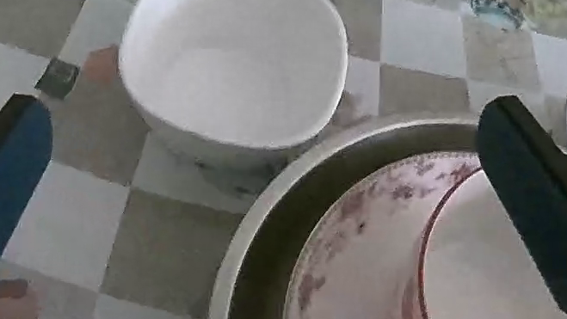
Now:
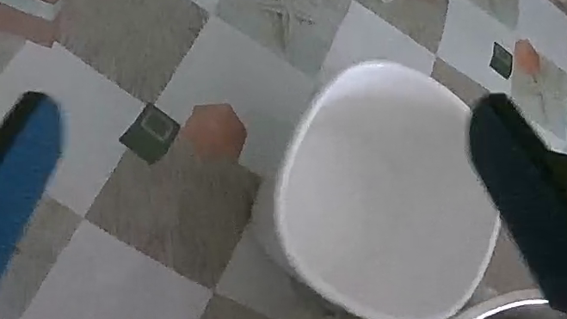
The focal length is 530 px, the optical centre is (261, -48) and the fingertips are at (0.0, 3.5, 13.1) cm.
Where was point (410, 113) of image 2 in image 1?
out of view
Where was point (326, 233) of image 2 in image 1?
[198, 107]
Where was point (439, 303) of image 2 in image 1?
[299, 126]
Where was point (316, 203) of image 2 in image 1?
[182, 88]
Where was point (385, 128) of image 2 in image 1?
[220, 14]
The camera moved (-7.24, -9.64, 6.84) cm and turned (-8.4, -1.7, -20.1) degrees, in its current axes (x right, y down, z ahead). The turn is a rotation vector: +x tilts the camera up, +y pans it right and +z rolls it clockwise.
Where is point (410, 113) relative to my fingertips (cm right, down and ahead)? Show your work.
In image 1: out of view, so can't triangulate
Depth by eye ≈ 23.6 cm
Right of the camera ≈ 7.1 cm
Down from the camera ≈ 7.6 cm
From the fingertips = (right, down, depth) - fingertips = (7.1, 7.6, 23.6) - (0.0, 3.5, 13.1) = (7.1, 4.1, 10.5) cm
Would the fingertips close on that exact spot? no
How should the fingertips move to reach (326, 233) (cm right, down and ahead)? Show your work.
In image 1: (198, 107)
Lens distortion: too large to triangulate
Depth by eye ≈ 22.6 cm
Right of the camera ≈ 3.1 cm
Down from the camera ≈ 13.4 cm
From the fingertips = (right, down, depth) - fingertips = (3.1, 13.4, 22.6) - (0.0, 3.5, 13.1) = (3.1, 9.9, 9.5) cm
Would the fingertips close on that exact spot? no
